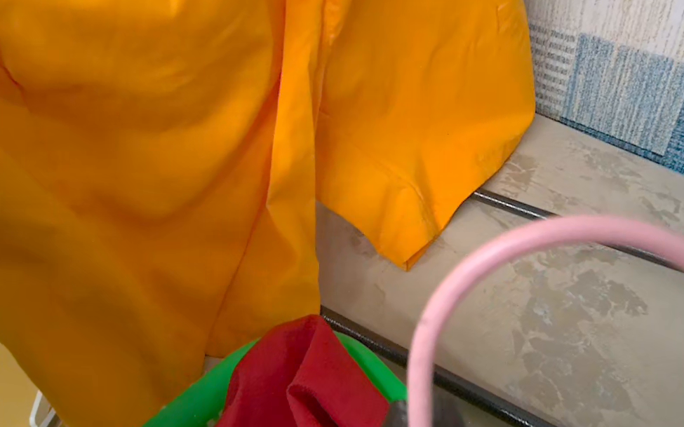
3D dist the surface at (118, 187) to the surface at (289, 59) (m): 0.142
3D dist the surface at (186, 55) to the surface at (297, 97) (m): 0.087
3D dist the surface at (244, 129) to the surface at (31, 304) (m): 0.162
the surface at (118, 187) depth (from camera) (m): 0.347
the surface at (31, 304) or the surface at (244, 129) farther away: surface at (244, 129)
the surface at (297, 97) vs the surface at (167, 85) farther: surface at (297, 97)
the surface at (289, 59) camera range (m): 0.363
